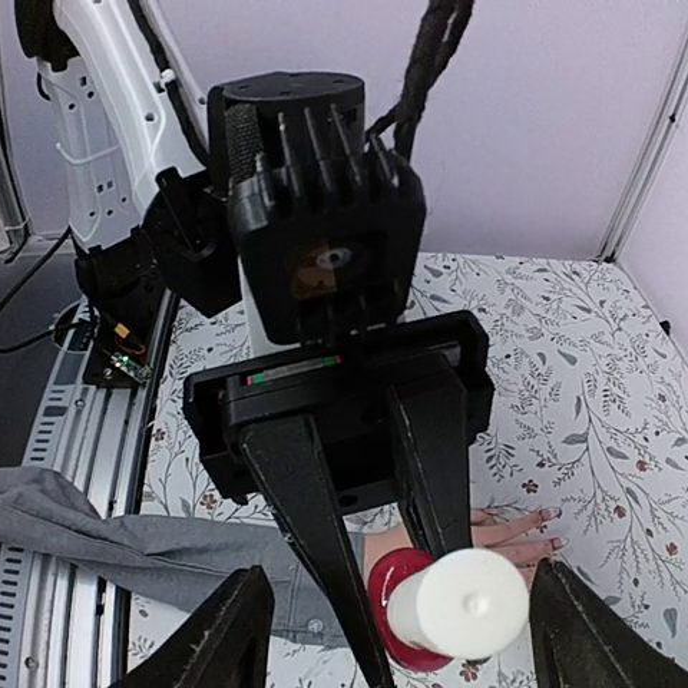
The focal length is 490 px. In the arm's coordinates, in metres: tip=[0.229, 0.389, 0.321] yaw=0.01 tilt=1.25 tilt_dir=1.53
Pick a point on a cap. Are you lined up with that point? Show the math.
Cap: pixel (467, 602)
Spot straight below the gripper: (389, 609)
Error right in the image ≈ 0.004 m
Error up in the image ≈ -0.013 m
Image right, in the arm's axes = (cos(yaw), sin(yaw)) = (cos(0.01), sin(0.01)) = (1.000, 0.010)
Image up, in the arm's axes = (-sin(yaw), cos(yaw)) = (-0.010, 1.000)
Move = error right × image right + error up × image up = 0.004 × (1.000, 0.010) + (-0.013) × (-0.010, 1.000) = (0.004, -0.013) m
Goal = tip + move = (0.229, 0.389) + (0.004, -0.013) = (0.233, 0.376) m
Length of the move = √(0.004² + (-0.013)²) = 0.014 m
Lined up (within 0.02 m)? 0.014 < 0.02, so yes
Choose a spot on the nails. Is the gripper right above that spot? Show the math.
Nails: pixel (552, 512)
Spot straight below the gripper: (389, 609)
Error right in the image ≈ 0.190 m
Error up in the image ≈ 0.159 m
Image right, in the arm's axes = (cos(yaw), sin(yaw)) = (cos(0.01), sin(0.01)) = (1.000, 0.010)
Image up, in the arm's axes = (-sin(yaw), cos(yaw)) = (-0.010, 1.000)
Move = error right × image right + error up × image up = 0.190 × (1.000, 0.010) + 0.159 × (-0.010, 1.000) = (0.188, 0.161) m
Goal = tip + move = (0.229, 0.389) + (0.188, 0.161) = (0.417, 0.550) m
Length of the move = √(0.188² + 0.161²) = 0.248 m
Lined up (within 0.02 m)? 0.248 ≥ 0.02, so no
